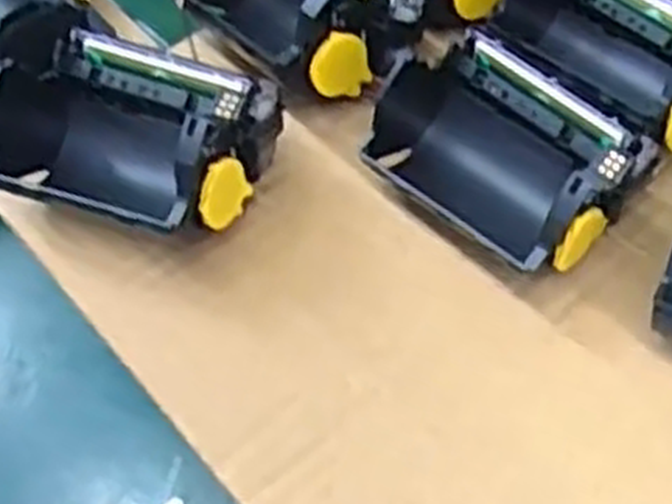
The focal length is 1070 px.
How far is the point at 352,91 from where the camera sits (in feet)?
1.081

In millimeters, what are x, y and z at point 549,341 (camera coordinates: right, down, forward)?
(60, 25, 295)

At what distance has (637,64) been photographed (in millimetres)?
334

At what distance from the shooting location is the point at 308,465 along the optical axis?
0.278m

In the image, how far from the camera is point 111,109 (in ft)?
1.087

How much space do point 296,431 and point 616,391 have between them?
0.283ft

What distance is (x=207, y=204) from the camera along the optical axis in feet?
0.970

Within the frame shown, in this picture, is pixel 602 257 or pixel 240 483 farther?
pixel 602 257

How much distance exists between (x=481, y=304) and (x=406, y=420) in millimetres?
42

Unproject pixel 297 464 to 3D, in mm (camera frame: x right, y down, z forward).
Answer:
(-9, 54, 279)

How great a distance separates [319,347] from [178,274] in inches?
1.90

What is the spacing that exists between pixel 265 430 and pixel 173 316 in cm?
4.4

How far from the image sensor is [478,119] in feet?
1.058

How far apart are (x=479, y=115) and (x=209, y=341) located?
0.342 feet

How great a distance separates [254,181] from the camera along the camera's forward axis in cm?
31.4

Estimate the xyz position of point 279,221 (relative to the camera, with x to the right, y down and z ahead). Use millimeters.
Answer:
(-16, -9, 320)

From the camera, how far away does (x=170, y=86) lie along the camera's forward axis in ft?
1.054

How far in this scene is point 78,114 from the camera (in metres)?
0.339

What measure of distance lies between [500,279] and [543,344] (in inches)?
0.97
